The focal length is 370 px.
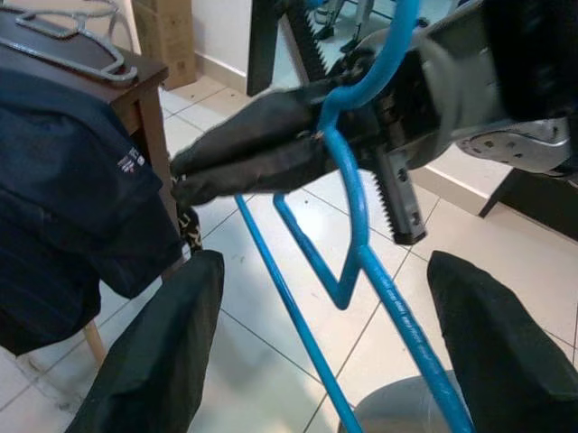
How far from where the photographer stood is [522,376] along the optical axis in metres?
0.065

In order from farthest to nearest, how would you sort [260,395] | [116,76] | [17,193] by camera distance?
[260,395] → [116,76] → [17,193]

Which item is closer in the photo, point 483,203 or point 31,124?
point 31,124

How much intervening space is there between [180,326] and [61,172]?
0.341 meters

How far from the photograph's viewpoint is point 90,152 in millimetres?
369

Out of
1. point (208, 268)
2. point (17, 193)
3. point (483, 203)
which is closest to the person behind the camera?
point (208, 268)

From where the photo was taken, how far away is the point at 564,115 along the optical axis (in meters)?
0.141

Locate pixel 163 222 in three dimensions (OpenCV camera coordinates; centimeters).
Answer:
(-17.8, 0.8, 50.9)

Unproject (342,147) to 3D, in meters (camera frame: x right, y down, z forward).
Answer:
(0.016, -0.022, 0.120)

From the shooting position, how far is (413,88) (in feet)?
0.487

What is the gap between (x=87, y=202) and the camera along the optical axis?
373mm

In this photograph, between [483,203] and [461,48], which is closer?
[461,48]

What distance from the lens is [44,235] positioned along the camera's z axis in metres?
0.353

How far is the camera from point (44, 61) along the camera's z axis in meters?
0.461

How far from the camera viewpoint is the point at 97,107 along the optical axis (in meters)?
0.390

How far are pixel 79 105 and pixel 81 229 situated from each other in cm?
12.7

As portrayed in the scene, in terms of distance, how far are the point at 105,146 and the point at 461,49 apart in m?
0.349

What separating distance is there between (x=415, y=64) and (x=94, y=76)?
0.437 meters

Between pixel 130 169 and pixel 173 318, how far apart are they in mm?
371

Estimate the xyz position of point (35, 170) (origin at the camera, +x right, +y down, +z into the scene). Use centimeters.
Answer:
(-23.1, -4.2, 33.2)

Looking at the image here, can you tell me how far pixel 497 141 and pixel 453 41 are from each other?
8.9 cm

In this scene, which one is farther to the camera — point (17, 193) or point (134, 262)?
point (134, 262)

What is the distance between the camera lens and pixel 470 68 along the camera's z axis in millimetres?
149
